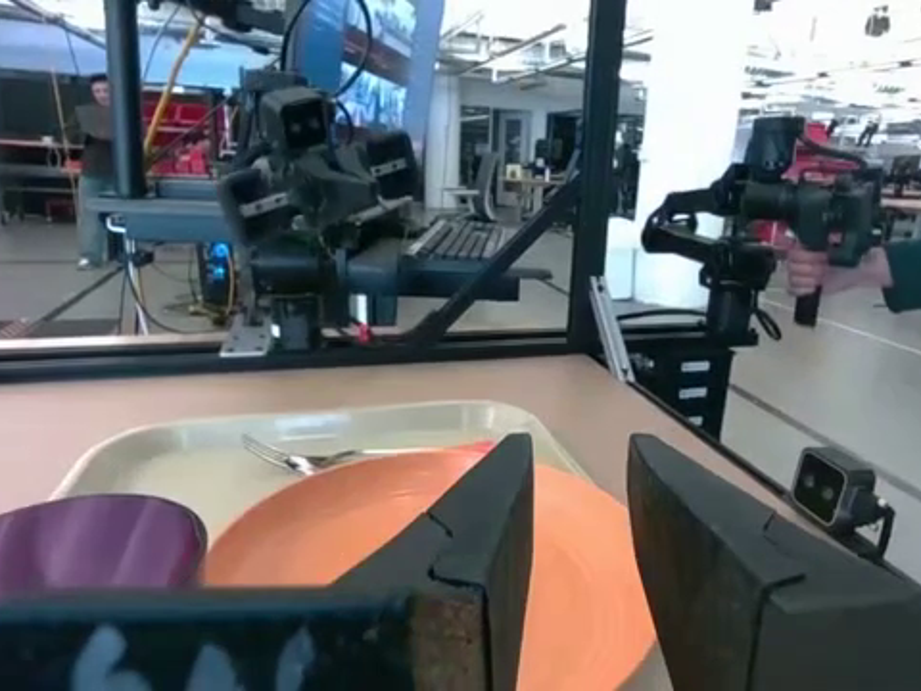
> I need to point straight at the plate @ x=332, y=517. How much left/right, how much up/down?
0.135m to the left and 0.182m down
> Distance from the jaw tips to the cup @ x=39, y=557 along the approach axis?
Roughly 0.077m
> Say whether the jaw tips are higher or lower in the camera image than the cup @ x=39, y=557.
Higher
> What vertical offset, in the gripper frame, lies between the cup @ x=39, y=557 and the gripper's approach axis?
0.083m down
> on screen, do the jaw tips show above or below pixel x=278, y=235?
Below
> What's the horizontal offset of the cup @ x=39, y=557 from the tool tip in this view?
0.177m to the left
